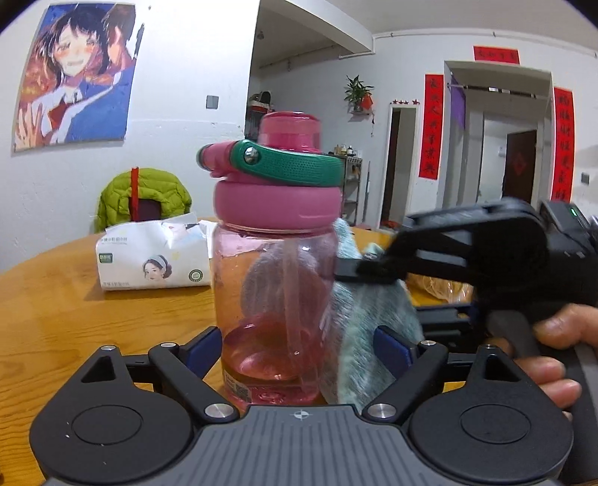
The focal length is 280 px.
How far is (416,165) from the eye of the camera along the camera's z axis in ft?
8.02

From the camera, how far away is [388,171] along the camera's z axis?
2.68 metres

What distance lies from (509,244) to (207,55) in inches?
73.73

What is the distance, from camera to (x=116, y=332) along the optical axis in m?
0.23

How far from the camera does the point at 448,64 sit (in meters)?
1.93

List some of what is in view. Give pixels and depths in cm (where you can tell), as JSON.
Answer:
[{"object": "light blue towel", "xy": [366, 318], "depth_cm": 16.0}, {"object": "green jacket", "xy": [144, 194], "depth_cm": 120.4}, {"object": "wooden table", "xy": [75, 310], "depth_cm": 25.0}, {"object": "pink see-through bottle", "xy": [276, 280]}, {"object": "white tissue pack", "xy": [153, 261], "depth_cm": 31.0}]

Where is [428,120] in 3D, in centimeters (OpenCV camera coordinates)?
(120.9, -135.6, 222.9)

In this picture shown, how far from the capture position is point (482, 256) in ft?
0.44

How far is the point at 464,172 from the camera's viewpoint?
307.8cm

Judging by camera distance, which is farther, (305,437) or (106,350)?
(106,350)

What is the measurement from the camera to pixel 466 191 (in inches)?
126.49

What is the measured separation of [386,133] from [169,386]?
2.97m

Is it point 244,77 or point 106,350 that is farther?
point 244,77

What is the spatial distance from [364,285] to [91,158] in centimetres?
153.2

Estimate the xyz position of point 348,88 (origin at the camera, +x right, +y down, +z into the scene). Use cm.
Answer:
(50.9, -195.7, 266.3)

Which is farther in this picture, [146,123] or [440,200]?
[440,200]

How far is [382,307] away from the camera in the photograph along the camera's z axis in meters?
0.17

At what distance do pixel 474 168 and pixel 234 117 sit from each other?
3115 mm
